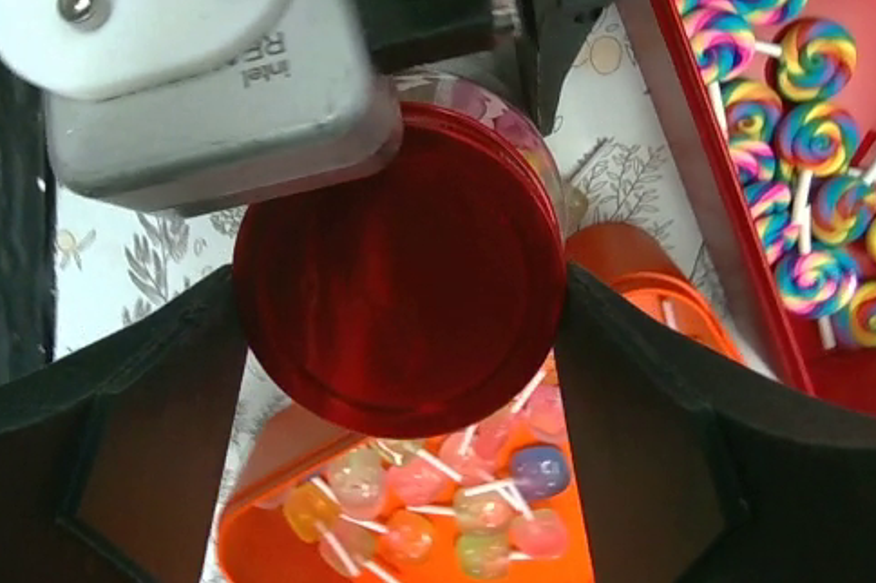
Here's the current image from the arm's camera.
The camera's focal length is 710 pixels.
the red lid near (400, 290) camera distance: 0.126 metres.
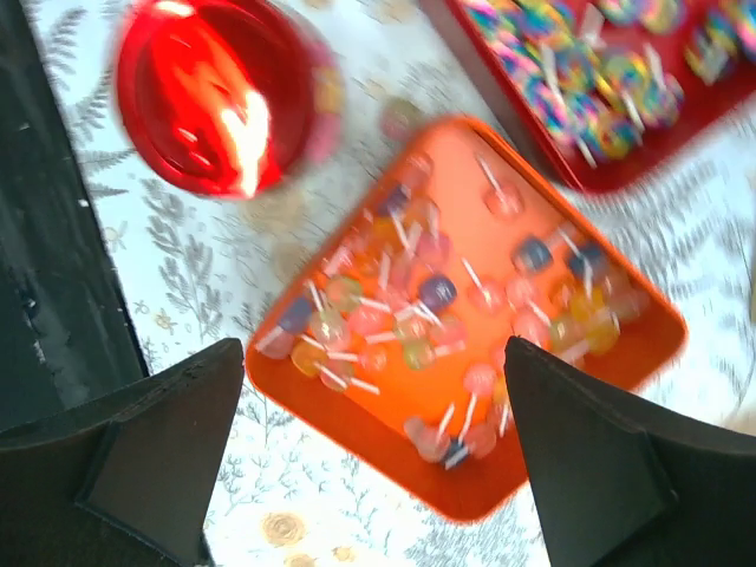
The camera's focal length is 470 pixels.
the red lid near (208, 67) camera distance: 0.140 metres.
